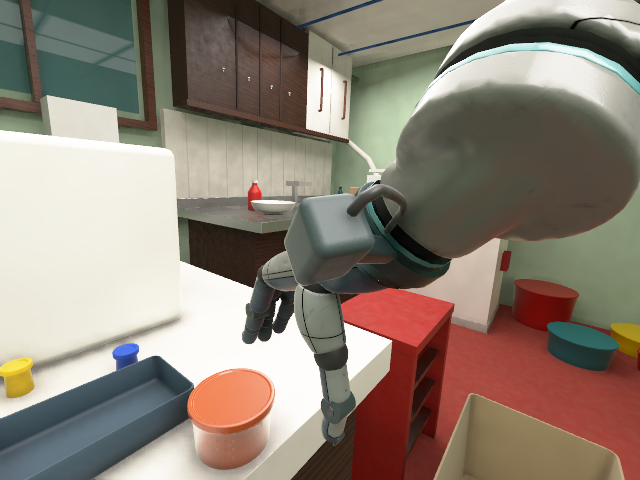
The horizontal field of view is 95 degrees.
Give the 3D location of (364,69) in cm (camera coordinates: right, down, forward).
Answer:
(57.1, -218.6, 380.0)

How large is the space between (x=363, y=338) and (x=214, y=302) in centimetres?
44.7

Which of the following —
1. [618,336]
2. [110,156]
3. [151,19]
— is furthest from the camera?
[618,336]

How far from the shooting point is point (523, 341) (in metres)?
2.42

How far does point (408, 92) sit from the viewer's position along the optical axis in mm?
3501

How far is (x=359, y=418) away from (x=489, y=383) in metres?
1.20

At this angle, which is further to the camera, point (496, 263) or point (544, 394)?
point (496, 263)

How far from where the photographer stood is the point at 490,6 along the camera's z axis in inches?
97.06

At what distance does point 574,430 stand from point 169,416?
2.04 meters

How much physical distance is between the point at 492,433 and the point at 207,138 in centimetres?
264.2

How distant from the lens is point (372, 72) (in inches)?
147.25

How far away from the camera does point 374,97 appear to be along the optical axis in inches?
148.31

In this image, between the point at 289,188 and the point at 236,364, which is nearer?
the point at 236,364

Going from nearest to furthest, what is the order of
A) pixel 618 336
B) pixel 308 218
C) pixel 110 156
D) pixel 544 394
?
pixel 308 218 < pixel 110 156 < pixel 544 394 < pixel 618 336

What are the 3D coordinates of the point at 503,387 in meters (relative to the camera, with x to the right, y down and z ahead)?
(1.148, 0.923, 1.854)

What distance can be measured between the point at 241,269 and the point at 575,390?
2.22 metres

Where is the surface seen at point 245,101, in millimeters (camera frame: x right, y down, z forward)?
(-612, -1139, 2436)

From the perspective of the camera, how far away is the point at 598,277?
2.69m

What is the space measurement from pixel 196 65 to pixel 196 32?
21.1 cm

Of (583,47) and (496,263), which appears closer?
(583,47)

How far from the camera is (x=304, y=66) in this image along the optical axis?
2905 mm

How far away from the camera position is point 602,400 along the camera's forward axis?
5.820ft

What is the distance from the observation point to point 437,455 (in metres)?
1.37
